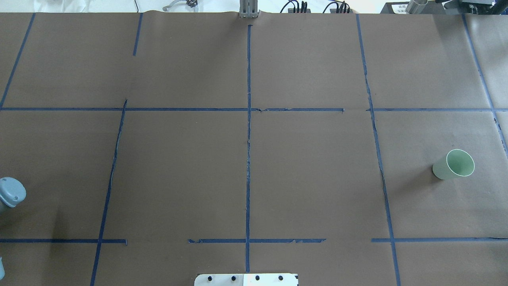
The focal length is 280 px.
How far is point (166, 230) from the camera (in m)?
0.763
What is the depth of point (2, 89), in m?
0.907
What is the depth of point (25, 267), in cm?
72.2
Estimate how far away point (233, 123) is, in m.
0.883
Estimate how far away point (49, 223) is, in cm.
76.5
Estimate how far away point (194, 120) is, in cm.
88.8
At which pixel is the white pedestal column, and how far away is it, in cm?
(225, 279), 70.8 cm
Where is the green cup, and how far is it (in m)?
(458, 162), 0.797 m
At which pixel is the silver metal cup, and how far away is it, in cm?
(414, 6), 107.5 cm
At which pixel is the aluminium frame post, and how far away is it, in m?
(248, 8), 0.991 m
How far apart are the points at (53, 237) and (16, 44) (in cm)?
70.8
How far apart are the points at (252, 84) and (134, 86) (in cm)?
39.4
